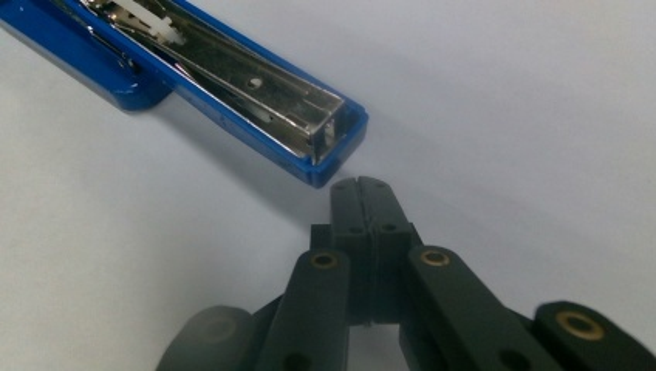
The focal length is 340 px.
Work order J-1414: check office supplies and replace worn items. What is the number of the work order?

J-1414

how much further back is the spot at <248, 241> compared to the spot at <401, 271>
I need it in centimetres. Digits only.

3.6

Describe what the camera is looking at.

A closed dark gripper with brass-coloured rings at its joints reaches in from the bottom over a plain, pale surface. Just beyond its tips lies a blue stapler, opened so that its metal inside shows. The stapler runs off the top left of the picture.

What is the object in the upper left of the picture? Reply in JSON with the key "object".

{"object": "stapler"}

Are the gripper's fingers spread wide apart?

No, the fingertips are closed together.

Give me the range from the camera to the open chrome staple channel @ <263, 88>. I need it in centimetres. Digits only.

9.4

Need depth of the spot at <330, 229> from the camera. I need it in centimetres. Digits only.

8.1

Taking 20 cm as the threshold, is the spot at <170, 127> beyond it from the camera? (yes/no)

no

